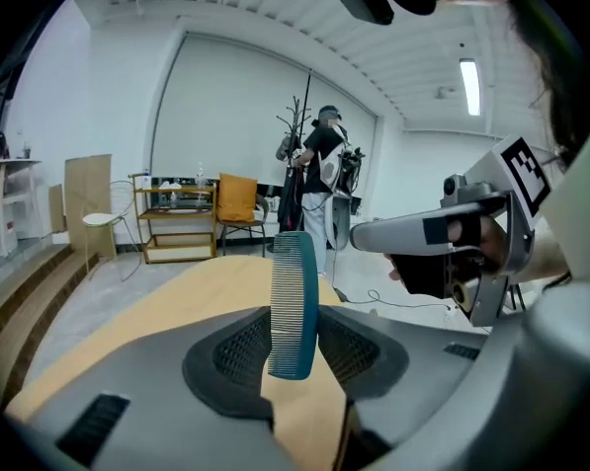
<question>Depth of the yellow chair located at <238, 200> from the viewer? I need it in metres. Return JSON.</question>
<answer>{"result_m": 1.41}</answer>
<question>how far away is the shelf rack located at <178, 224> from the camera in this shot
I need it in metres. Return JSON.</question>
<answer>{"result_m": 1.34}</answer>
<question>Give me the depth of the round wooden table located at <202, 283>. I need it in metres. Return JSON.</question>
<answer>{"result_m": 0.39}</answer>
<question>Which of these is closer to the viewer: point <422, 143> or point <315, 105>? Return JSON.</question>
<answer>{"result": "point <315, 105>"}</answer>
